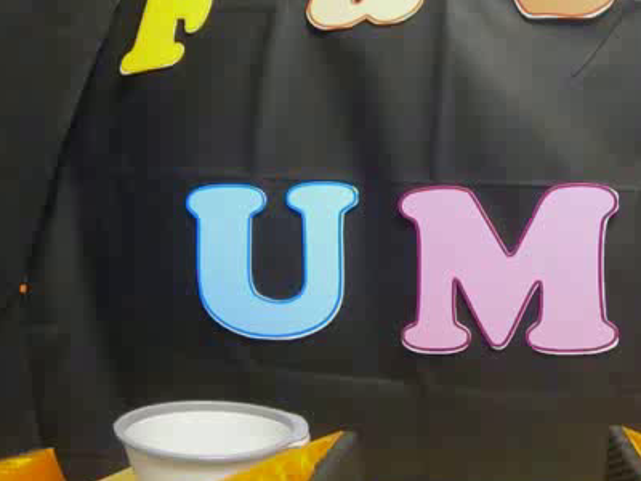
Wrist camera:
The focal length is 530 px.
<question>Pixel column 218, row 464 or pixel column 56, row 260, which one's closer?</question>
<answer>Pixel column 218, row 464, by the look of it.</answer>
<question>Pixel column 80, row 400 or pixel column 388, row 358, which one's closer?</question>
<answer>Pixel column 388, row 358, by the look of it.</answer>
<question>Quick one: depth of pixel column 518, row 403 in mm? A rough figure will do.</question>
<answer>751mm or so.</answer>
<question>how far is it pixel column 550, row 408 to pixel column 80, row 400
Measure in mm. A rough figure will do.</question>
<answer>937mm or so.</answer>
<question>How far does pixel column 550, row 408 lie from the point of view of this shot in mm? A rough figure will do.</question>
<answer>Approximately 731mm.</answer>
